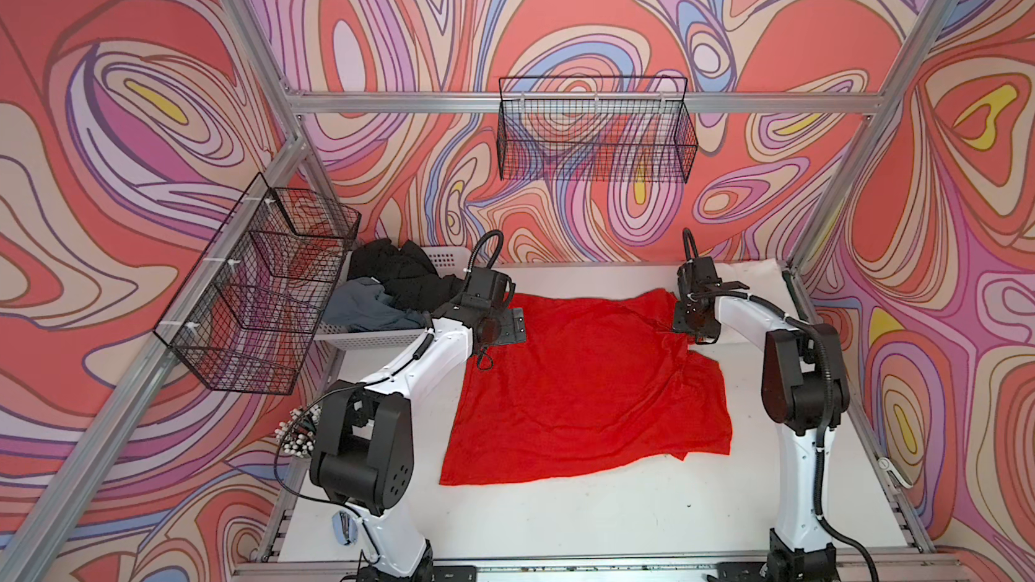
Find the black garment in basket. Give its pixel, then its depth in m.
(408, 274), 1.079 m
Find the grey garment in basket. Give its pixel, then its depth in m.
(361, 305), 1.010 m
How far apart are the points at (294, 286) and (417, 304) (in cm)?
25.2
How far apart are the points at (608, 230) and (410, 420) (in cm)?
84.1
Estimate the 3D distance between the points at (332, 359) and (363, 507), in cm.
69.0
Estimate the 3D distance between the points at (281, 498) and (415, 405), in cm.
57.3
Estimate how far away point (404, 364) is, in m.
0.548
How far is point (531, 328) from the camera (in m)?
1.101
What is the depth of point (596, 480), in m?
0.871
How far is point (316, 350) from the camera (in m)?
1.057
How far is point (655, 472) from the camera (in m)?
0.888
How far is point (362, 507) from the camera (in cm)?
51.2
